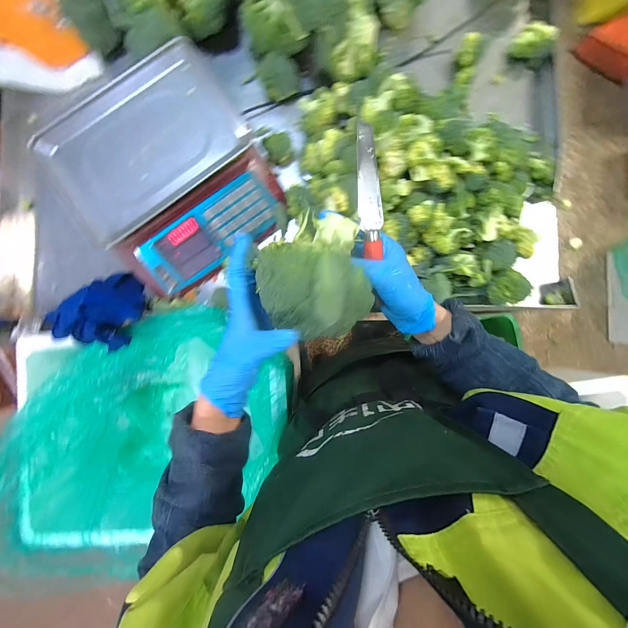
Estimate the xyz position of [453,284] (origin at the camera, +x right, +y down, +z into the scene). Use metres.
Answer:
(0.267, -0.056, 0.553)

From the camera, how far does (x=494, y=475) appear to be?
197mm

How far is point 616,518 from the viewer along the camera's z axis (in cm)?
18.1

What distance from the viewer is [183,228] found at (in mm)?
538

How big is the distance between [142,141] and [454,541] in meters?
0.675

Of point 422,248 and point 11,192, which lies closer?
point 422,248

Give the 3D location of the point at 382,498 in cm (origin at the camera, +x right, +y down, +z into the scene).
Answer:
(4.6, 12.5, 19.7)

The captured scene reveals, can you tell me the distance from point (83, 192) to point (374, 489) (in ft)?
2.036

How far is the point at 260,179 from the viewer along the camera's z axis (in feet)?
1.776

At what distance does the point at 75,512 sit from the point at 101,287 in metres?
0.498

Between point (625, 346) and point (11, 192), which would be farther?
point (625, 346)

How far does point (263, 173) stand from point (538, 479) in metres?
0.566

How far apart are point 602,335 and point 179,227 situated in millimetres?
1906

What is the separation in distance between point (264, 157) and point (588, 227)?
66.81 inches

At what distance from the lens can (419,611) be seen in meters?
0.163

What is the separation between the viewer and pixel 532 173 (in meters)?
0.550

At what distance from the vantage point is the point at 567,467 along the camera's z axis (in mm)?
219

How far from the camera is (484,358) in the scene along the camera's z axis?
324 mm

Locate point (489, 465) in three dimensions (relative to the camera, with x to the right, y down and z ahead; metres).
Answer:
(0.126, 0.108, 0.207)

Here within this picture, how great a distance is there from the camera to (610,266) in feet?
4.656

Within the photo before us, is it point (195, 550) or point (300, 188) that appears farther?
point (300, 188)

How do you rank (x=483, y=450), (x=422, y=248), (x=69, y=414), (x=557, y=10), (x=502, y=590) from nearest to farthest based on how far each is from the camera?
(x=502, y=590), (x=483, y=450), (x=422, y=248), (x=69, y=414), (x=557, y=10)

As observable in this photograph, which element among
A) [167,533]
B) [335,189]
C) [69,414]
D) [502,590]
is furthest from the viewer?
[69,414]
